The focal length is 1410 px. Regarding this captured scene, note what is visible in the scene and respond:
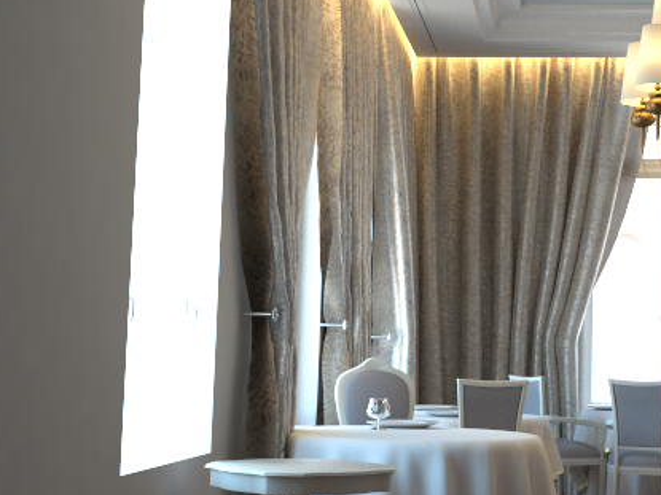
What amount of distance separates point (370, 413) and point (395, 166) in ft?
13.6

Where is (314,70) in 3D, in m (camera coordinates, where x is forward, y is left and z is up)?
(8.49, 0.09, 1.06)

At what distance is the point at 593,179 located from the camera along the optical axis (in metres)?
12.9

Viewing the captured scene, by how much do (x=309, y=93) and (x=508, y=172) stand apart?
16.2 feet

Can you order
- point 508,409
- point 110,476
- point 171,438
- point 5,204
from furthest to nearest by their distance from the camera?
point 508,409 → point 171,438 → point 110,476 → point 5,204

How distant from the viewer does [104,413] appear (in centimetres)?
527

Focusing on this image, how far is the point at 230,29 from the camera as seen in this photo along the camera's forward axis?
6.99 m

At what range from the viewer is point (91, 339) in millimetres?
5112

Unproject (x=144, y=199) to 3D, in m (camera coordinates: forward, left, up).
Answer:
(6.98, 0.90, 0.24)

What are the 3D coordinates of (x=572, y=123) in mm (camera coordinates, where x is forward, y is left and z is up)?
(13205, -2290, 1174)

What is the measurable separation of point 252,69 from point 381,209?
491cm

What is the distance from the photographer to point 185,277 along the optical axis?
691 cm

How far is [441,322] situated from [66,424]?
8595mm

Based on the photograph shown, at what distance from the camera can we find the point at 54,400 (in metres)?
4.78

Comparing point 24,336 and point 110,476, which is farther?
point 110,476

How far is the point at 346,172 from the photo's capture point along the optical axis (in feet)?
31.6

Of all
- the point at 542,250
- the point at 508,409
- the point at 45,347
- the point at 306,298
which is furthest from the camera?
the point at 542,250

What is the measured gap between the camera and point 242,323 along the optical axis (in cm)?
742

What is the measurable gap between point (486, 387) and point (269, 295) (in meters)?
2.16

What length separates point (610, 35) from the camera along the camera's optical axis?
12.3 meters

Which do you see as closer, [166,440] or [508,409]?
[166,440]

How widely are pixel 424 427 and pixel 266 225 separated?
1647mm

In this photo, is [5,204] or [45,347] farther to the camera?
[45,347]
